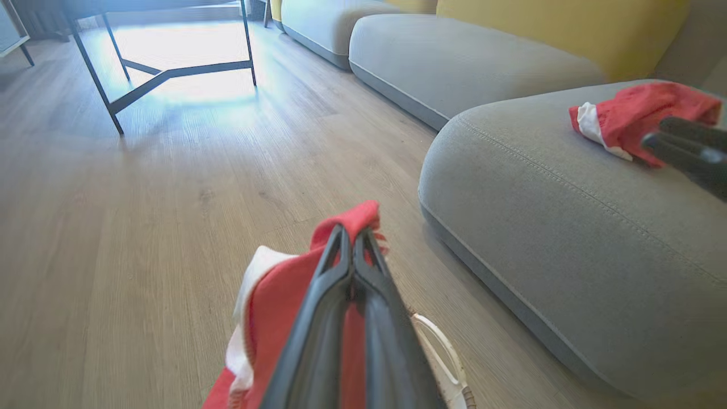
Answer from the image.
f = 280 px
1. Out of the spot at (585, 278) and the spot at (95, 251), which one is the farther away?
the spot at (95, 251)
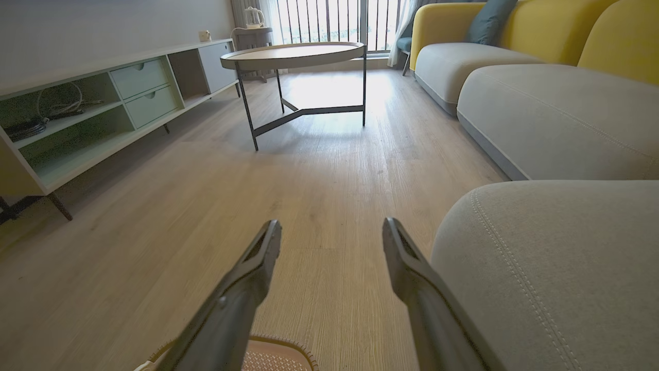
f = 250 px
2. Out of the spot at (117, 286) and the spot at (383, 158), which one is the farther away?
the spot at (383, 158)
